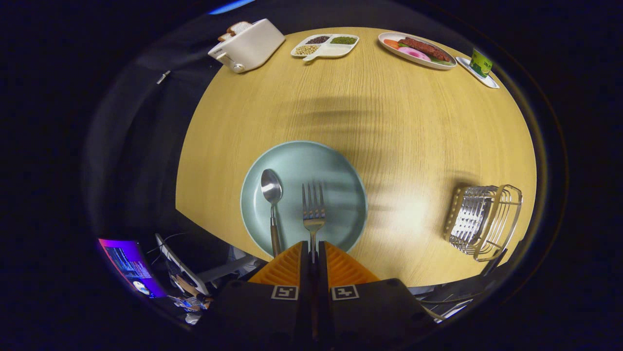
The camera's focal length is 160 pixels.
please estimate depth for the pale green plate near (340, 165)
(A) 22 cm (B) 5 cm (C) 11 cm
A

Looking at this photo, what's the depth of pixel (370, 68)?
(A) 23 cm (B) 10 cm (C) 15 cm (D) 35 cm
A

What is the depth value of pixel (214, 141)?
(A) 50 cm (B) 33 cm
B

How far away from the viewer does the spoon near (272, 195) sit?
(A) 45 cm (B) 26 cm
B

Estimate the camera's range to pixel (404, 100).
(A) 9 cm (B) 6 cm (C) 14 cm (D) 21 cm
D

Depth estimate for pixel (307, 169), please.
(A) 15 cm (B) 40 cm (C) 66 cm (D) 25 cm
D

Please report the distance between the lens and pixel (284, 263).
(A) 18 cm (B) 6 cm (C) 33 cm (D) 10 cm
D

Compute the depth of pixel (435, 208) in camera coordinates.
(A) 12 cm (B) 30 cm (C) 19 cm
C

